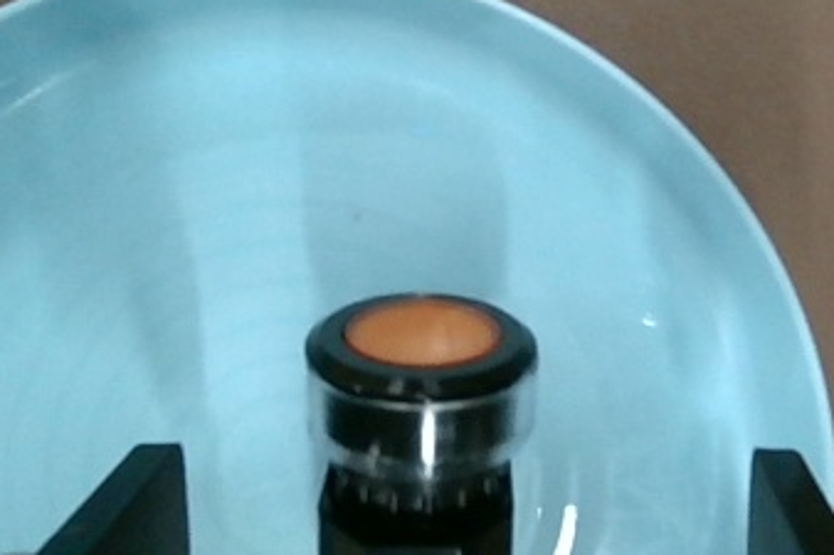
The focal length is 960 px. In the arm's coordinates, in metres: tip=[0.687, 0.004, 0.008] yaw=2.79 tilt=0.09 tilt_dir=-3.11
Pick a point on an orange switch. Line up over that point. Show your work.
Orange switch: at (423, 455)
Where the gripper would land: (468, 500)
Offset right in the image: about -0.006 m
Offset up in the image: about 0.020 m
Image right, in the arm's axes = (cos(yaw), sin(yaw)) = (cos(2.79), sin(2.79)) = (-0.939, 0.344)
Image up, in the arm's axes = (-sin(yaw), cos(yaw)) = (-0.344, -0.939)
Move = offset right * image right + offset up * image up = -0.006 * (-0.939, 0.344) + 0.020 * (-0.344, -0.939) = (-0.001, -0.021) m
Goal = tip + move = (0.687, 0.004) + (-0.001, -0.021) = (0.686, -0.017) m
Distance to move = sqrt((-0.001)^2 + (-0.021)^2) = 0.021 m
Lined up before moving (within 0.02 m)? 0.021 >= 0.02, so no
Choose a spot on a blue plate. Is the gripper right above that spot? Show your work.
Blue plate: at (102, 178)
Where the gripper would land: (468, 500)
Offset right in the image: about -0.061 m
Offset up in the image: about 0.056 m
Image right, in the arm's axes = (cos(yaw), sin(yaw)) = (cos(2.79), sin(2.79)) = (-0.939, 0.344)
Image up, in the arm's axes = (-sin(yaw), cos(yaw)) = (-0.344, -0.939)
Move = offset right * image right + offset up * image up = -0.061 * (-0.939, 0.344) + 0.056 * (-0.344, -0.939) = (0.038, -0.074) m
Goal = tip + move = (0.687, 0.004) + (0.038, -0.074) = (0.725, -0.070) m
Distance to move = sqrt(0.038^2 + (-0.074)^2) = 0.083 m
Lined up (within 0.02 m)? 0.083 >= 0.02, so no
